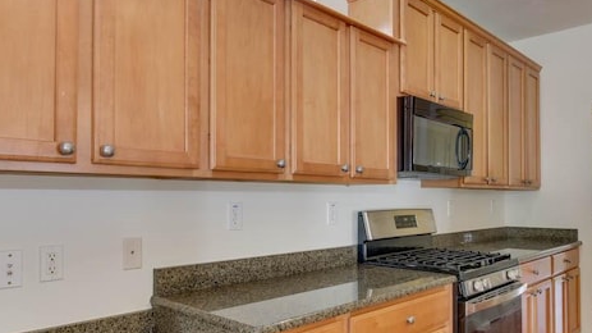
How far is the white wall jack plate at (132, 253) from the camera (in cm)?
169.3
